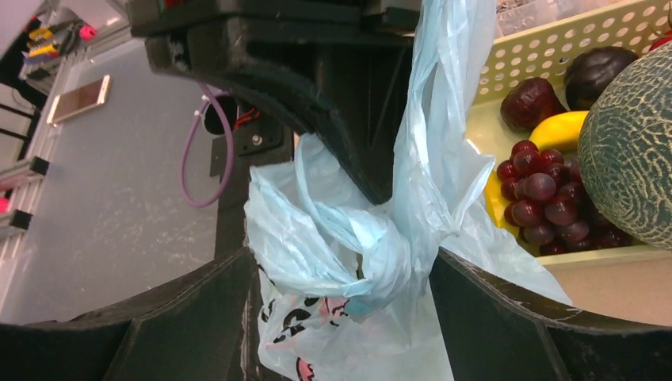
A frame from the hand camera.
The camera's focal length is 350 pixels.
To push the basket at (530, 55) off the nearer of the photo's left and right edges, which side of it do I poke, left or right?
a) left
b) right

a)

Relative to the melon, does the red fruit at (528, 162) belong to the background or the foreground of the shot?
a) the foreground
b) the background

b)

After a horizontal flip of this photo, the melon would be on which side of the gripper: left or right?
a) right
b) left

b)

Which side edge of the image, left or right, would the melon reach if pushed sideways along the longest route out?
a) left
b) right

a)

